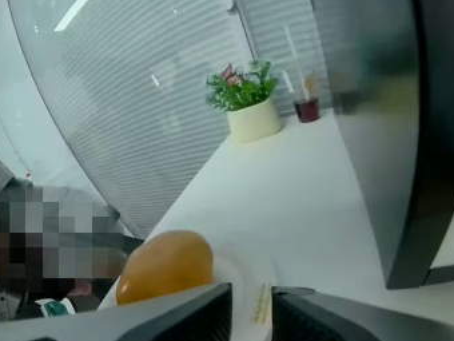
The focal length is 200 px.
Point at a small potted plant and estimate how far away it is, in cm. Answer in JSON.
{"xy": [238, 94], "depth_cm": 42.5}
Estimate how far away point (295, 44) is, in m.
0.440
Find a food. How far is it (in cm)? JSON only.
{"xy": [175, 262], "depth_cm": 12.4}
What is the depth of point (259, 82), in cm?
41.5
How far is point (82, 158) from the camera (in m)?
0.911
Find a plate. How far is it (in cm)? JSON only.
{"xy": [241, 265], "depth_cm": 17.3}
